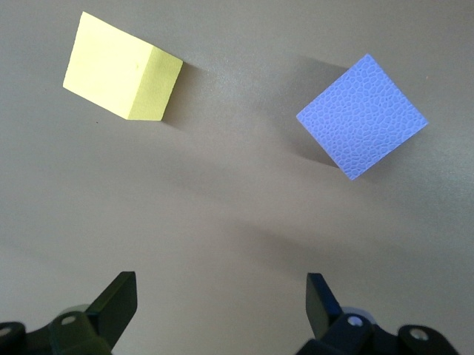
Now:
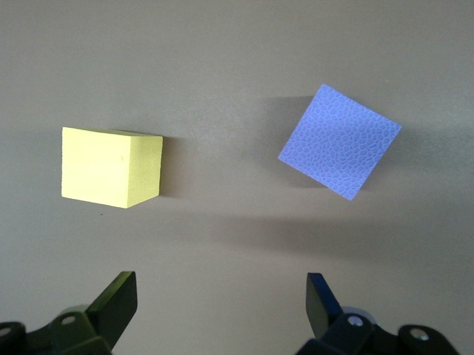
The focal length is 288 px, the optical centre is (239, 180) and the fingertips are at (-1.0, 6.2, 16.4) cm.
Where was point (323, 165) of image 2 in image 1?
[337, 137]
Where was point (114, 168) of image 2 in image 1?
[126, 74]
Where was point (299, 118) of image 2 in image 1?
[330, 83]
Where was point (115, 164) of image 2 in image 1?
[129, 70]
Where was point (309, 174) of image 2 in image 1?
[321, 142]
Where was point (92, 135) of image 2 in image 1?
[112, 31]
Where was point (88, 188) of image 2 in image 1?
[93, 86]
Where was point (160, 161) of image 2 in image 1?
[173, 86]
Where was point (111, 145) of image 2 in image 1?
[129, 49]
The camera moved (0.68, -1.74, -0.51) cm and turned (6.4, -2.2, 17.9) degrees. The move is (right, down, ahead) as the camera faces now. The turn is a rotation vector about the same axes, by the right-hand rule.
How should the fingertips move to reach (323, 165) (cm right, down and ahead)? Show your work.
Same point in image 1: (337, 137)
Lens distortion: small
With the camera's turn undone = (337, 137) rotated by (-6.4, 2.2, -17.9) degrees = (335, 139)
Shift in y = 139 - 165 = -26 px
Pixels from centre = 139 - 180 = -41 px
Depth = (focal length * move down - pixels from centre * move ahead) / shift = (288 * (-1.74) - (-41) * (-0.51)) / (-26) = (-501.12 - 20.91) / (-26) = -522.03 / (-26) = 20.1 cm
Right of the camera = (x - centre x) * depth / focal length = (323 - 239) * 20.1 / 288 = 5.9 cm
Down from the camera = (y - centre y) * depth / focal length = (165 - 180) * 20.1 / 288 = -1.0 cm
From the fingertips = (right, down, depth) - fingertips = (5.9, -1.0, 20.1) - (-1.0, 6.2, 16.4) = (6.9, -7.2, 3.7) cm
Between the fingers? no
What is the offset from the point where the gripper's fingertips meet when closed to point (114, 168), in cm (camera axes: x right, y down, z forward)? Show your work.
Same point in image 1: (126, 74)
Lens distortion: small
With the camera's turn undone = (126, 74) rotated by (-6.4, 2.2, -17.9) degrees = (120, 146)
Shift in y = 146 - 168 = -22 px
Pixels from centre = 146 - 180 = -34 px
Depth = (focal length * move down - pixels from centre * move ahead) / shift = (288 * (-1.74) - (-34) * (-0.51)) / (-22) = (-501.12 - 17.34) / (-22) = -518.46 / (-22) = 23.6 cm
Right of the camera = (x - centre x) * depth / focal length = (114 - 239) * 23.6 / 288 = -10.2 cm
Down from the camera = (y - centre y) * depth / focal length = (168 - 180) * 23.6 / 288 = -1.0 cm
From the fingertips = (right, down, depth) - fingertips = (-10.2, -1.0, 23.6) - (-1.0, 6.2, 16.4) = (-9.2, -7.2, 7.2) cm
Between the fingers? no
